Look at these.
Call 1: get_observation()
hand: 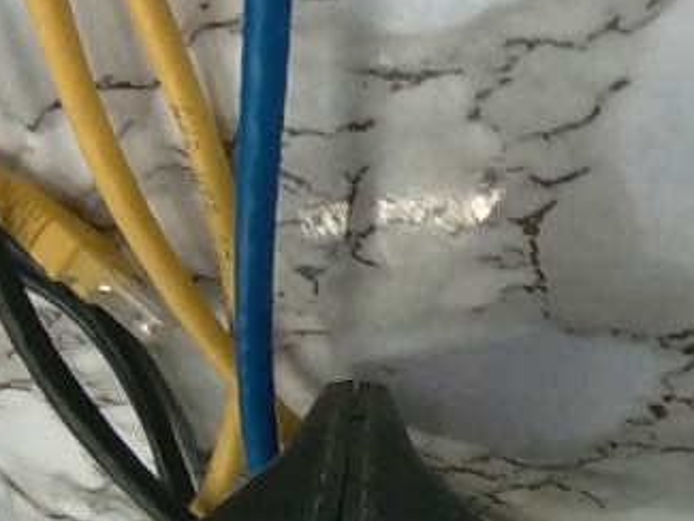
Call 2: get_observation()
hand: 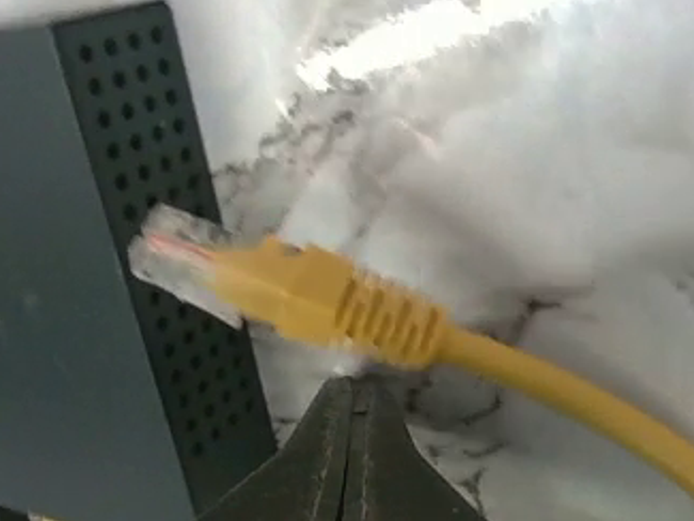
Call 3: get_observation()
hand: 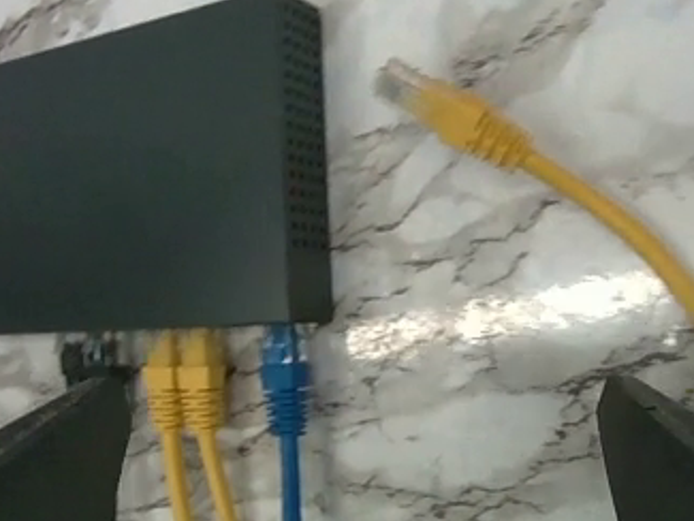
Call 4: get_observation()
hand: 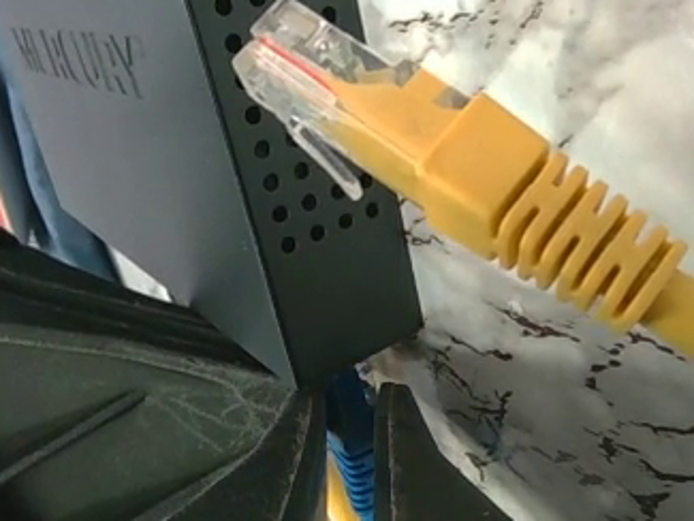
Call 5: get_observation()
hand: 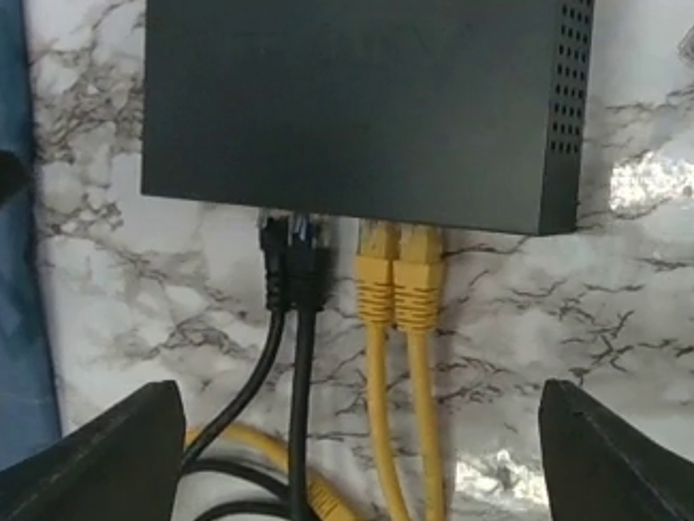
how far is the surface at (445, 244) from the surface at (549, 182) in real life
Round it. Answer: 5 centimetres
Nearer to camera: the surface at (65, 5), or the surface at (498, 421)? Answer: the surface at (498, 421)
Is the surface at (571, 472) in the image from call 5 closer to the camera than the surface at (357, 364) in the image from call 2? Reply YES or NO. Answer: YES
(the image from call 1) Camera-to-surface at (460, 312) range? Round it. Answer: 13 centimetres
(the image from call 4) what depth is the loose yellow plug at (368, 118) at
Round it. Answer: 7 centimetres
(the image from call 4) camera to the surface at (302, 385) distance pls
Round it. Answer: 13 centimetres
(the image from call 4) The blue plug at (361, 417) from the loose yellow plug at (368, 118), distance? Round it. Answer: 6 centimetres
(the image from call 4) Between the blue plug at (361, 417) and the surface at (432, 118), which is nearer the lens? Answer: the surface at (432, 118)
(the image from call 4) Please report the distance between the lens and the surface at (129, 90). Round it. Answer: 15 centimetres
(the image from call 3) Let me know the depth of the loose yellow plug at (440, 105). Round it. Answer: 21 centimetres
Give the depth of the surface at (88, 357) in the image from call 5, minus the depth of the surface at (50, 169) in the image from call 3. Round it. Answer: 9 centimetres
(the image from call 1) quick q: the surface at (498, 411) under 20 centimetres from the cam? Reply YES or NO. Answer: YES
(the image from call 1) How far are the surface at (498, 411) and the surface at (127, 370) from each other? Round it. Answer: 8 centimetres
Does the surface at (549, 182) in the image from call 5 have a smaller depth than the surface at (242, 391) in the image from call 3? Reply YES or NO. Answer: YES
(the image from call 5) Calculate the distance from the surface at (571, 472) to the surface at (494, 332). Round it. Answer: 14 centimetres
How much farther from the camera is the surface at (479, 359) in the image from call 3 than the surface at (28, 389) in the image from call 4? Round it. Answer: 7 centimetres
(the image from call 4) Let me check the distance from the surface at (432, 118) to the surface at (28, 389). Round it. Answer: 12 centimetres
